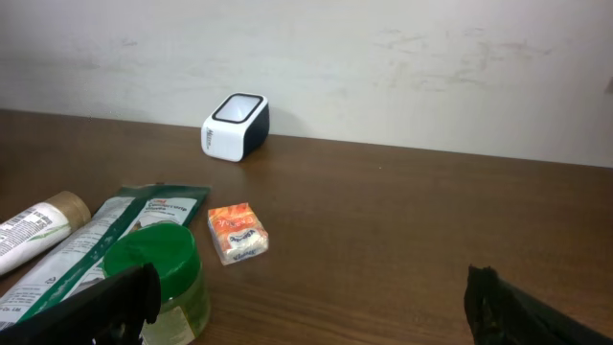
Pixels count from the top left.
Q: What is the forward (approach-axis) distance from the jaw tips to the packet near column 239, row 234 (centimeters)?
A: Depth-wise, along the approach, the packet near column 239, row 234 lies in front of the fingers by 20.7 centimeters.
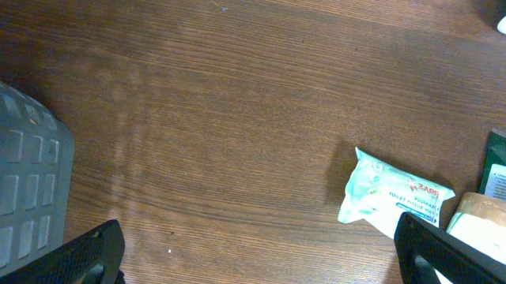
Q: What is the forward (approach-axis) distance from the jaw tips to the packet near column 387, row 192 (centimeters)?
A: Depth-wise, along the approach, the packet near column 387, row 192 lies in front of the fingers by 14.5 centimeters.
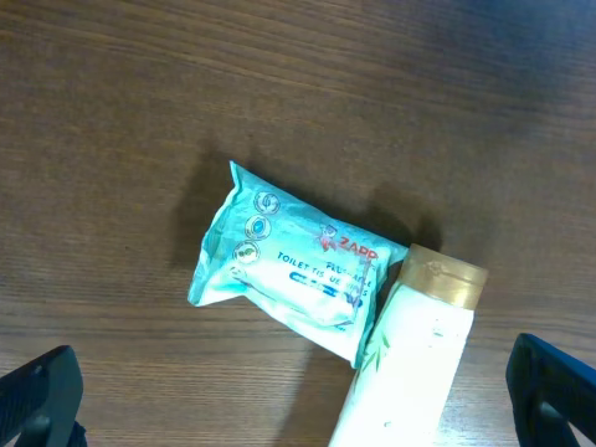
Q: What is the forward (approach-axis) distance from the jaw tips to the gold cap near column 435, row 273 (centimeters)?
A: Depth-wise, along the approach, the gold cap near column 435, row 273 lies in front of the fingers by 12.3 centimeters.
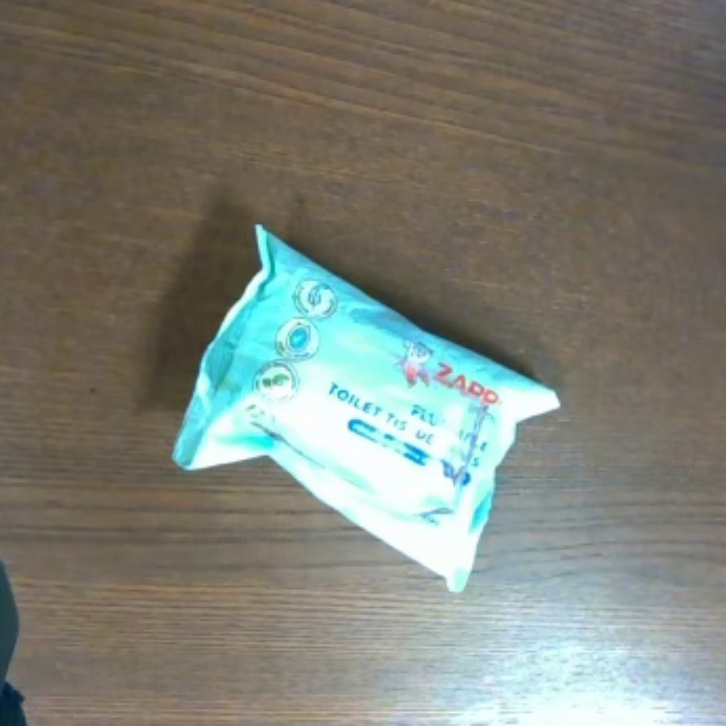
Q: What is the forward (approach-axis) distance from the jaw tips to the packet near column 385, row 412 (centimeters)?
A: Depth-wise, along the approach, the packet near column 385, row 412 lies in front of the fingers by 12.0 centimeters.
